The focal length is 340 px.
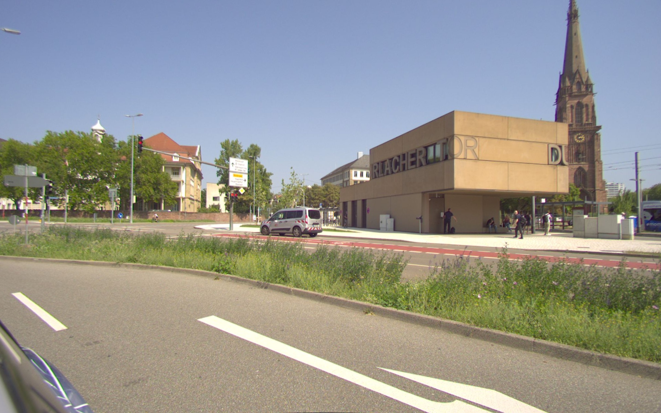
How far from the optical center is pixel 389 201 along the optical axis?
29119 millimetres

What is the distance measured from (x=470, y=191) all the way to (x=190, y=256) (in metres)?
17.6

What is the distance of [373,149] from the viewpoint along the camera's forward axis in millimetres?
32417

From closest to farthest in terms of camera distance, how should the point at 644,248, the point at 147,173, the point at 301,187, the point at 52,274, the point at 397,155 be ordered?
the point at 52,274 → the point at 644,248 → the point at 397,155 → the point at 301,187 → the point at 147,173

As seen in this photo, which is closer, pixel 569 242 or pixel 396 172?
pixel 569 242

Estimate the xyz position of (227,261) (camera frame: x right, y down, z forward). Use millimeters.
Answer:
(-2420, 1343, 8520)

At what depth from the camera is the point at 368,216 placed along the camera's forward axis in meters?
33.4

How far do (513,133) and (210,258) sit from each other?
20.9 metres

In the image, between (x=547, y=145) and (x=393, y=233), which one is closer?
(x=547, y=145)

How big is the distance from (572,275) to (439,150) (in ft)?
60.8

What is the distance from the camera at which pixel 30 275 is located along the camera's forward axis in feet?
27.4

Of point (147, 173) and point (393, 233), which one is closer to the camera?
point (393, 233)

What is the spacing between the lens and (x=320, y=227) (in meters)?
21.6

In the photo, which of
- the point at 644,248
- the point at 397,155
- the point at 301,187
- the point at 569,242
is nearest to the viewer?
the point at 644,248

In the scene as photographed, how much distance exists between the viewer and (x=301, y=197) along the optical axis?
109ft

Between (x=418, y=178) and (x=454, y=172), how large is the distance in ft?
13.5

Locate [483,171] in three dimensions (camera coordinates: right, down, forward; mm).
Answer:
(9787, -2062, 21292)

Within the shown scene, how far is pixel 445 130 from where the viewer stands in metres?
21.7

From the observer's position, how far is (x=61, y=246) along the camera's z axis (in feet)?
41.3

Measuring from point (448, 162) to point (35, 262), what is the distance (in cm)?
2019

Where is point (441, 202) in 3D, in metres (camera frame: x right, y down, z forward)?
(8.35, -0.20, 24.61)

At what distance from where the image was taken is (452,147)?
2099 centimetres

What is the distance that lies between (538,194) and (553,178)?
1.40 meters
